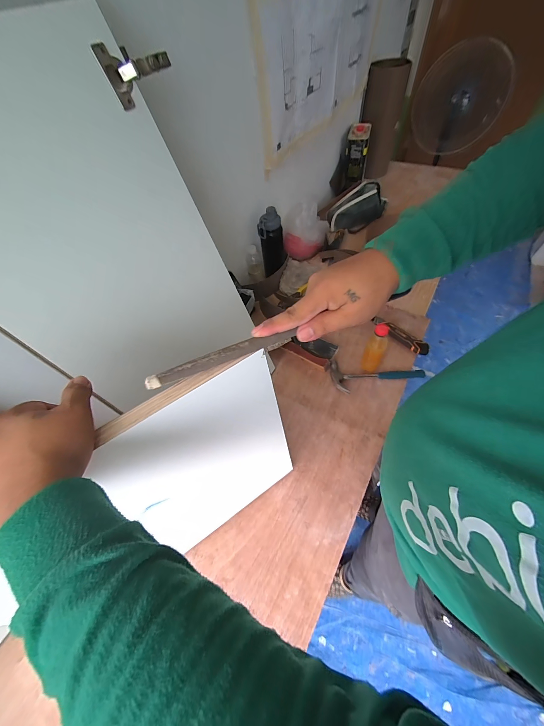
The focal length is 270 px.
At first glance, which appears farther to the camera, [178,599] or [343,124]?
[343,124]

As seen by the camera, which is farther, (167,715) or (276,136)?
(276,136)

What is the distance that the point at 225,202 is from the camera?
84.3cm

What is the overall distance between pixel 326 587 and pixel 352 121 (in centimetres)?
159.6

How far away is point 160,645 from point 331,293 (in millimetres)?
279

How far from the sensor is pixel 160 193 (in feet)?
1.447

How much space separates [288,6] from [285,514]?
1.204 metres

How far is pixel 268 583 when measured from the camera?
0.532m

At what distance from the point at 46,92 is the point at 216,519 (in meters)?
0.754

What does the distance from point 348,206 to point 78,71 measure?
997 millimetres

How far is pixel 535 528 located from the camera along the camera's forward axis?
14.9cm

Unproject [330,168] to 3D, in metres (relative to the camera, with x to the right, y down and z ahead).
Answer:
(0.263, -0.865, 1.181)

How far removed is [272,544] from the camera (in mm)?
574

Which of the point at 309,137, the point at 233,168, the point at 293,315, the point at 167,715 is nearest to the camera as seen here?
the point at 167,715

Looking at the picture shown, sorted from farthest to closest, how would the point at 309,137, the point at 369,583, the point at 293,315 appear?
the point at 309,137 → the point at 369,583 → the point at 293,315

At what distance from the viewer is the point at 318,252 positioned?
1065 mm

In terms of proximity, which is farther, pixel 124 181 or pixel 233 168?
pixel 233 168

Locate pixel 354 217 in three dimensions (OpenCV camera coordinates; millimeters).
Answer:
(346, -610, 1115)

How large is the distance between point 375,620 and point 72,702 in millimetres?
1217

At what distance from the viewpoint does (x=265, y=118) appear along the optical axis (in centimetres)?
74.0

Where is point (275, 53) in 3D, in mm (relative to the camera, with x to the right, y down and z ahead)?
(9, -773, 662)

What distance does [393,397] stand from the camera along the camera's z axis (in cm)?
72.6

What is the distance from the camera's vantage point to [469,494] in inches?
7.77
